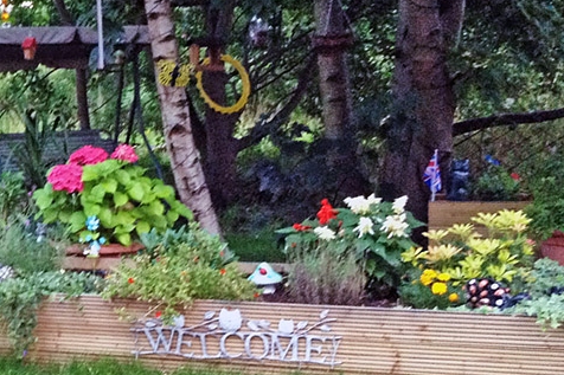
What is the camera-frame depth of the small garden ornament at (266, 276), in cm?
448.8
